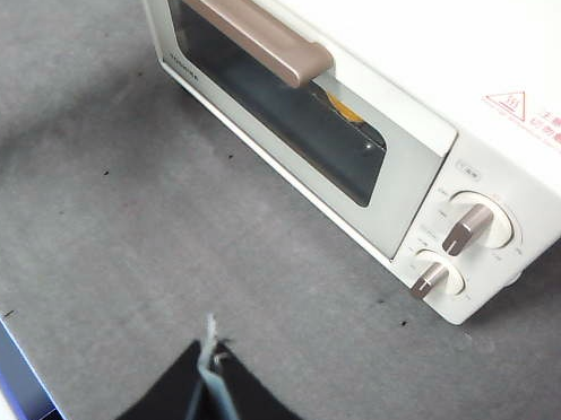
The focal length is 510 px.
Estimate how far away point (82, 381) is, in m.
0.410
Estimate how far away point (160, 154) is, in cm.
49.3
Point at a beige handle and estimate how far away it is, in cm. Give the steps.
Position in the image: (296, 59)
Edges: (235, 42), (261, 9)
Size in pixels = √((261 - 235)² + (42 - 9)²) = 42 px
Physical size ≈ 2.4 cm
Depth = focal length · physical size / size in pixels = 510 · 2.4 / 42 = 29.1 cm
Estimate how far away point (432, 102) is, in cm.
24.8
